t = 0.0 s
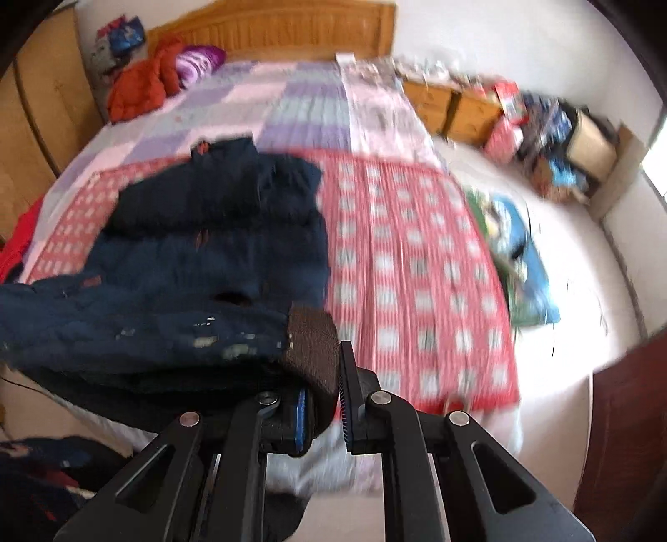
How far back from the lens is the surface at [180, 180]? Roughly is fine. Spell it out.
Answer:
fifty centimetres
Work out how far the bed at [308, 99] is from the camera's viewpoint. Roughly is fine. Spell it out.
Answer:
one hundred one centimetres
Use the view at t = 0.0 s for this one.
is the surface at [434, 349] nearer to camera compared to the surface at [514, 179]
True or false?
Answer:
true
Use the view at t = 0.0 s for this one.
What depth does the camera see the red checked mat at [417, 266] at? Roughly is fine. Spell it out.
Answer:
fifty-three centimetres
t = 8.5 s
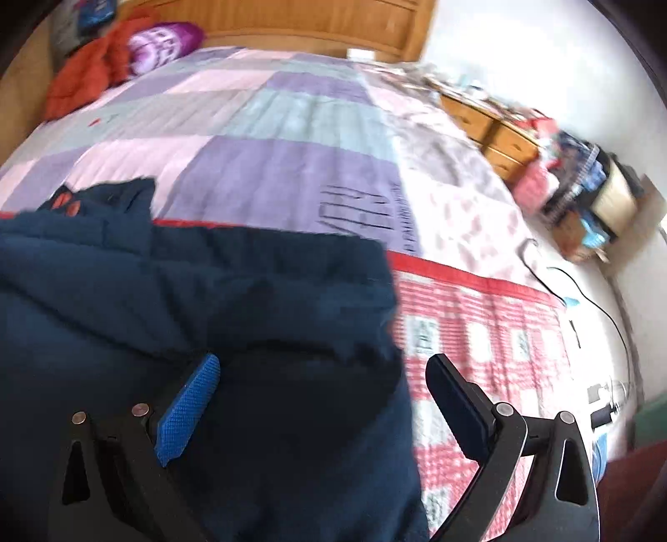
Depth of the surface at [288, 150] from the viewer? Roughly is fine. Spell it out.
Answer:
thirty-five centimetres
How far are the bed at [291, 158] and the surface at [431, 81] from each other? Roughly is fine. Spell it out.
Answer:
one hundred thirty centimetres
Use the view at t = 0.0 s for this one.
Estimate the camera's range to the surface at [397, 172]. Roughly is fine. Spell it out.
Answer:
seventy-one centimetres
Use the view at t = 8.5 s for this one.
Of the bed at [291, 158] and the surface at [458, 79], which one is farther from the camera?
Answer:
the surface at [458, 79]
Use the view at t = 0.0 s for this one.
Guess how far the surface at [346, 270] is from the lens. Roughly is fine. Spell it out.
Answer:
fifty centimetres
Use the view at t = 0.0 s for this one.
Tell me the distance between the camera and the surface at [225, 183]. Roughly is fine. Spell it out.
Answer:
forty-nine centimetres
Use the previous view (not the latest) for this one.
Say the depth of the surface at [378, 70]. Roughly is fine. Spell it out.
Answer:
one hundred thirty-nine centimetres
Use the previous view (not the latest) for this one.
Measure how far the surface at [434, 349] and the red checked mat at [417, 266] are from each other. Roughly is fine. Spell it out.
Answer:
eighteen centimetres
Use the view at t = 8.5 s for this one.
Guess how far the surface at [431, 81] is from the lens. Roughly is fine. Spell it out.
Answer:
one hundred centimetres
